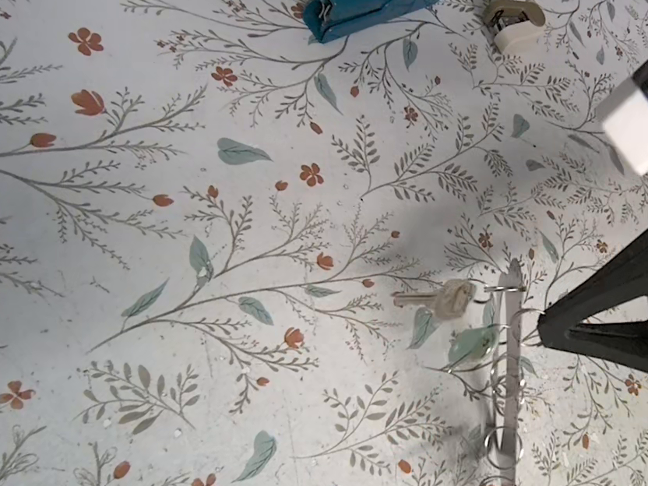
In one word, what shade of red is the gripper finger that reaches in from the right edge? Black
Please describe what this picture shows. The picture shows a key and a translucent green tag attached to a metal strip with rings, lying on a floral-patterned surface beside a dark gripper, with a blue object and a beige and white object near the top edge.
Where along the depth axis is the pale mint plastic tag at pixel (471,343), counting from the camera? 371 millimetres
If you measured straight from pixel (544,369) to the pale mint plastic tag at pixel (471,343) with a ruler, what would you get? 69 millimetres
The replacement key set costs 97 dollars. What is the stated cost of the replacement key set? 97 dollars
